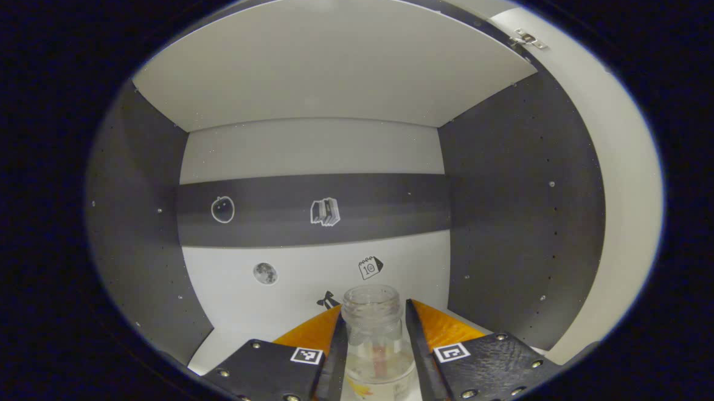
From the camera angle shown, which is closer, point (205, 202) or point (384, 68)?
point (384, 68)

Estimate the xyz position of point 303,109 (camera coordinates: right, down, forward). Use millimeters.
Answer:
(-89, -168, 275)

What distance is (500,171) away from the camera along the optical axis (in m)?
0.225

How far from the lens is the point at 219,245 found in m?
0.252

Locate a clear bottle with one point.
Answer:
(377, 347)

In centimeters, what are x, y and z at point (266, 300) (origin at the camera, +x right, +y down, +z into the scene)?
(-15.4, 18.7, 25.8)

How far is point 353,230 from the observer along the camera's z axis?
0.302 m

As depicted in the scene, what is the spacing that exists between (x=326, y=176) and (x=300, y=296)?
0.226 meters

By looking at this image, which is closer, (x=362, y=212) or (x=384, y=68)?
(x=384, y=68)

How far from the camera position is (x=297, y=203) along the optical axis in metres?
0.289

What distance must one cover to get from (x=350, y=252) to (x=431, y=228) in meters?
0.155

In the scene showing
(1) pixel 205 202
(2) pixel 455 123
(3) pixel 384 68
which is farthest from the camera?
(2) pixel 455 123

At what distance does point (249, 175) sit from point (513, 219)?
1.322ft

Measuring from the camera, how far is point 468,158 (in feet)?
0.948

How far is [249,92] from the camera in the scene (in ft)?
0.663

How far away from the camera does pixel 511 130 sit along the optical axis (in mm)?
192

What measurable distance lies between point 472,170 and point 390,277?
25.1 centimetres

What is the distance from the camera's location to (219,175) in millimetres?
265
